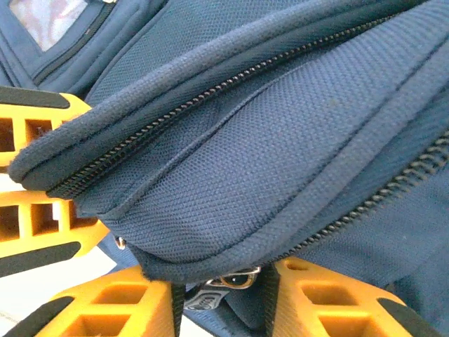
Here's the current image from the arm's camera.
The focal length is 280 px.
After a left-right mirror of this image, would the zipper located at <72, 186> sit in the left or right half?
right
Suppose a sheet of paper hides the photo's left half. Would most of the zipper located at <72, 186> be hidden?
yes
